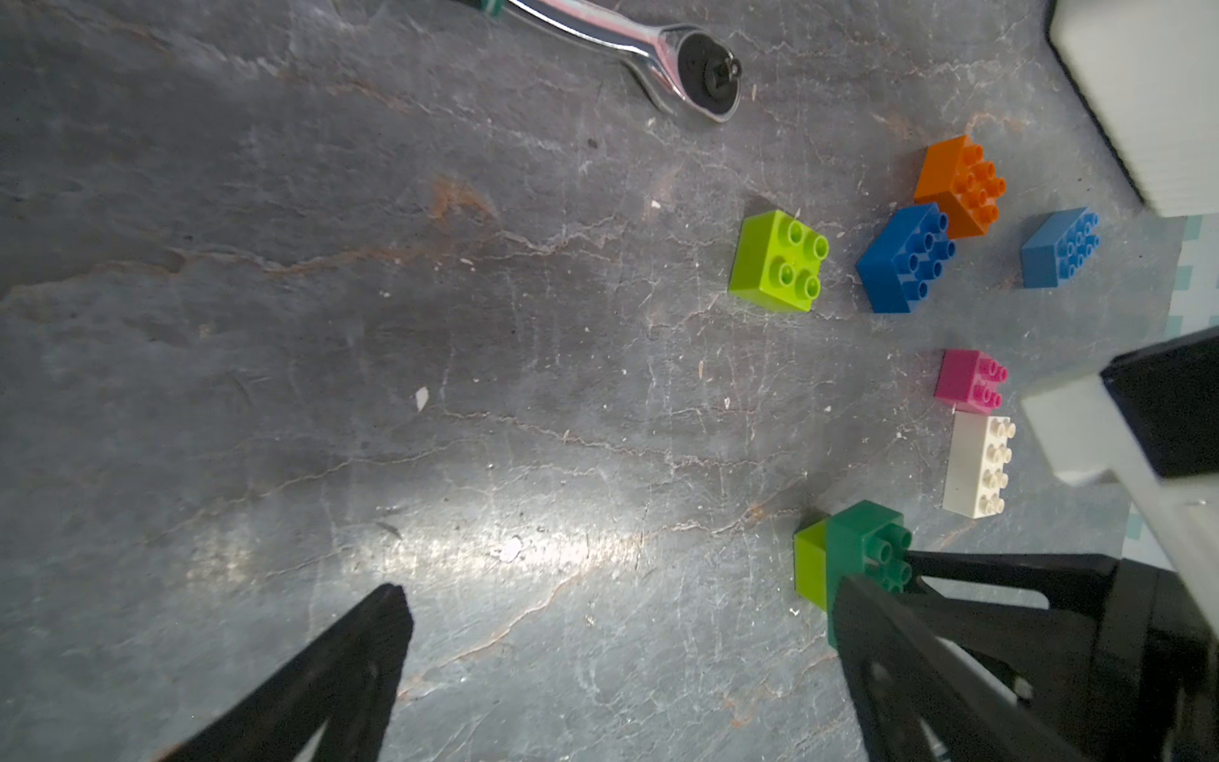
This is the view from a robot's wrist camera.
Before I do anything, I need to know how wide the pink brick at pixel 970,376 is. Measure in millimetres. Use a full sentence.
Answer: A gripper closing on the pink brick at pixel 970,376 needs an opening of about 36 mm.
Which is further off, the lime brick at pixel 778,261 or the pink brick at pixel 970,376? Use a full sentence.
Answer: Seen from the camera, of the lime brick at pixel 778,261 and the pink brick at pixel 970,376 the further one is the pink brick.
Compare the depth of the chrome ratchet and the orange brick at pixel 959,184; which is closer to the camera? Use a full sentence.
Answer: Of the two, the chrome ratchet and the orange brick at pixel 959,184, the one nearest the camera is the chrome ratchet.
how far is the white brick at pixel 977,465 from the paler blue brick at pixel 1058,248 in real life
Measure in millimetres. Use a full sentence.
Answer: The estimated distance from the white brick at pixel 977,465 to the paler blue brick at pixel 1058,248 is 161 mm.
